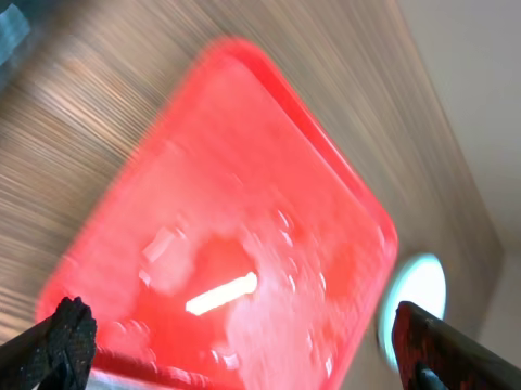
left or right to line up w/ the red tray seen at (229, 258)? Left.
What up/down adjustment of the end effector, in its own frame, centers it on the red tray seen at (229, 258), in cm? Down 13.4 cm.
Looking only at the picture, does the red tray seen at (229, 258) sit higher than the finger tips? Yes.
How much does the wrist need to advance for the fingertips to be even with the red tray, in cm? About 21.2 cm.
